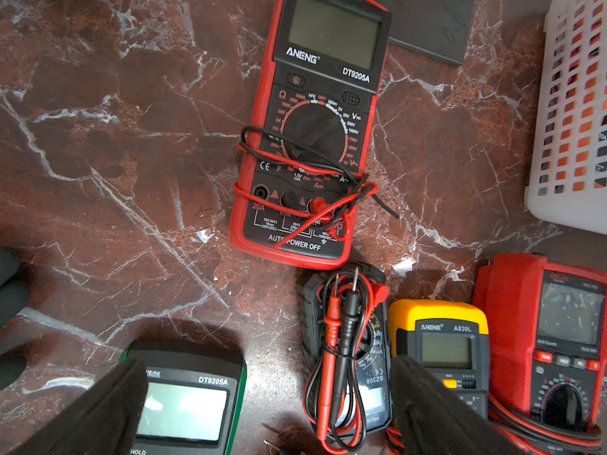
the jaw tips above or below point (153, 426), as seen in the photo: above
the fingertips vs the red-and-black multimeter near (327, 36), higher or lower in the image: lower
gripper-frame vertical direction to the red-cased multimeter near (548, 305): down
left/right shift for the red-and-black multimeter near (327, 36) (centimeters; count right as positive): 4.2
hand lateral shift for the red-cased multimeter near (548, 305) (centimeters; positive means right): 20.9
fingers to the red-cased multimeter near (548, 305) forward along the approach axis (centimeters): 8.1
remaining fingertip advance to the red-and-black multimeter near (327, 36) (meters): 0.150
